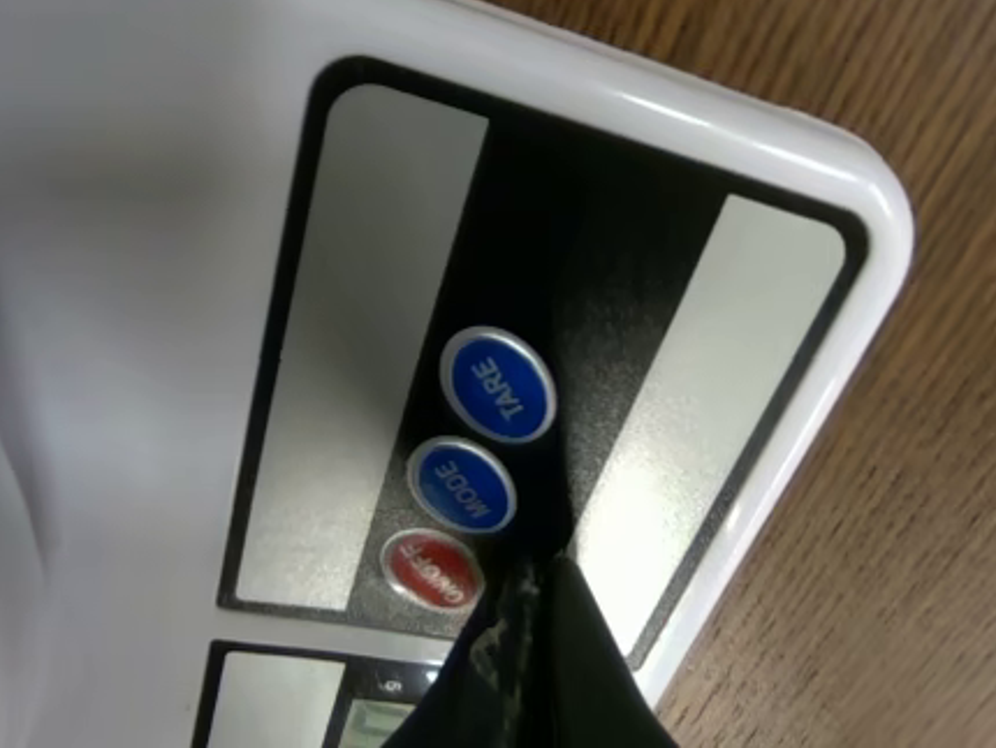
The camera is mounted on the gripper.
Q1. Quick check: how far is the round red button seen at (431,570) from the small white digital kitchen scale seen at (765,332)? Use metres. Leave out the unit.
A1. 0.049

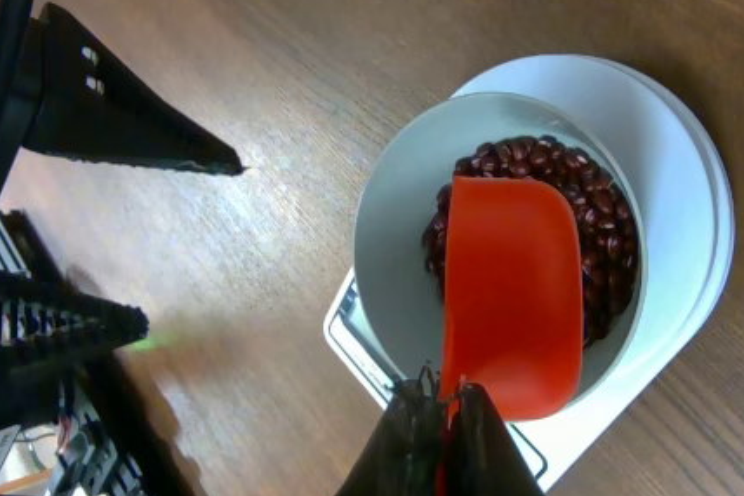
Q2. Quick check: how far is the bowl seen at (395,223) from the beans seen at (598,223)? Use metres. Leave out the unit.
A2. 0.087

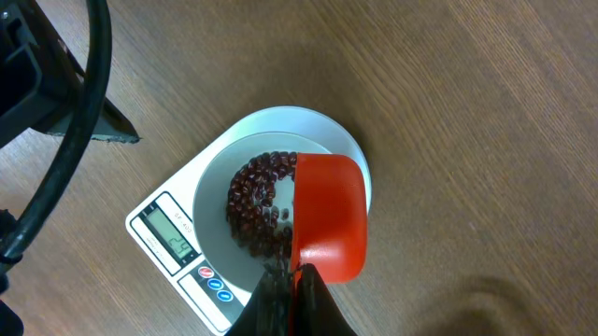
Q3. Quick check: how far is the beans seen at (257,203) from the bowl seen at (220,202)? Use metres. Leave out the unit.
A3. 0.031

